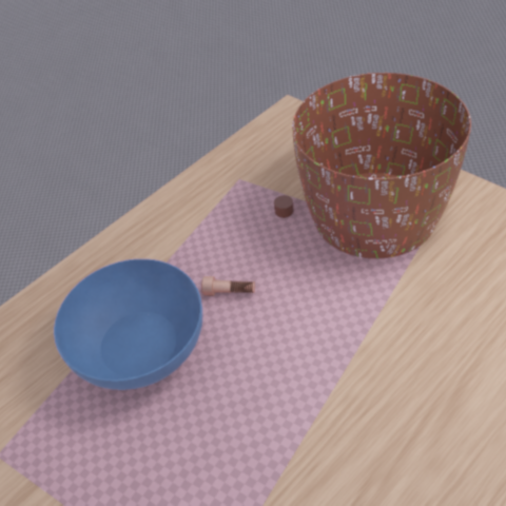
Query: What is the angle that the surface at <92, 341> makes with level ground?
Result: 33 deg
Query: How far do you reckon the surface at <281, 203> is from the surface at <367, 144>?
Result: 14.5 centimeters
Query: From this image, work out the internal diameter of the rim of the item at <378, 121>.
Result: 19.9 centimeters
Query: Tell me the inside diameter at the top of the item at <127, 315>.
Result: 17.0 centimeters
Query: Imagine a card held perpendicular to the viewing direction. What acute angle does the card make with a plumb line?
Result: 48 deg
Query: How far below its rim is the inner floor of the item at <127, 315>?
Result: 5.6 centimeters
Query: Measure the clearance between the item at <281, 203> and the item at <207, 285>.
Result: 12.7 centimeters
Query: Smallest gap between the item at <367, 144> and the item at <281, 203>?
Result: 2.2 centimeters
